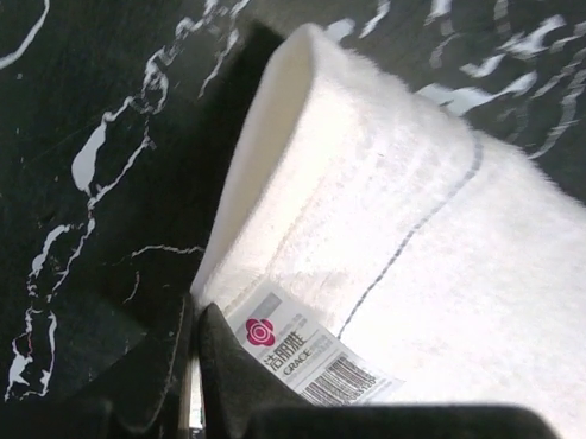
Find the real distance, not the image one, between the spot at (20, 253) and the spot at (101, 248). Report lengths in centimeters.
Approximately 3.2 centimeters.
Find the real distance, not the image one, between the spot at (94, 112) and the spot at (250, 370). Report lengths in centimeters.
Approximately 12.8 centimeters.
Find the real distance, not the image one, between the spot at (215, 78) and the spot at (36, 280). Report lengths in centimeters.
Approximately 10.7 centimeters.
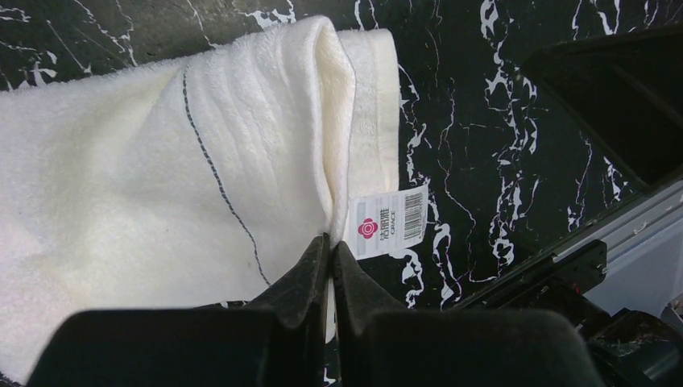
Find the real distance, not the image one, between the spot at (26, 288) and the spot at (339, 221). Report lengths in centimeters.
Approximately 20.2 centimeters.
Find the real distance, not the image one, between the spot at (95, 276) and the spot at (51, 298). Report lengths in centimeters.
Approximately 2.8 centimeters.
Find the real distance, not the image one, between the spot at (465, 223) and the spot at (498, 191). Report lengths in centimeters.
Approximately 4.4 centimeters.
